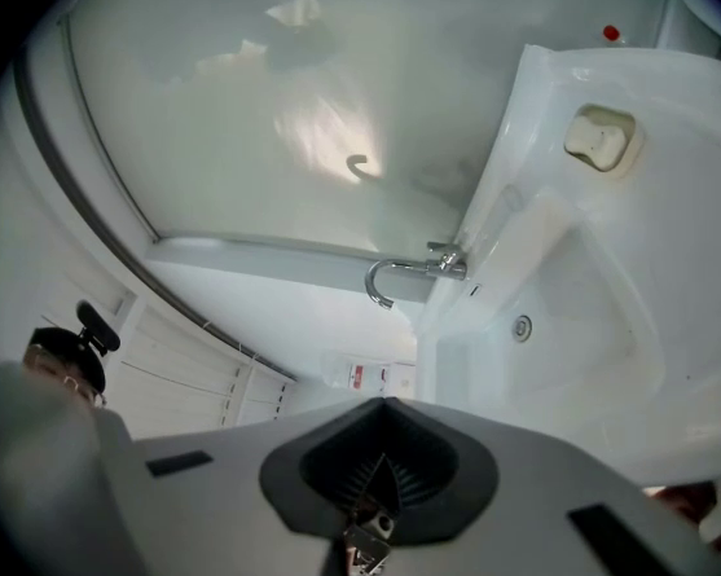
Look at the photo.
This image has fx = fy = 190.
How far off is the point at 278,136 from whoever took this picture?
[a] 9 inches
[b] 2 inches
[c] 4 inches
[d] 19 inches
d

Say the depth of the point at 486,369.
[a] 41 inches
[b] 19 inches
b

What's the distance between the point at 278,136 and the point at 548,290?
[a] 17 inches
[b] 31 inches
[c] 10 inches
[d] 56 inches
b

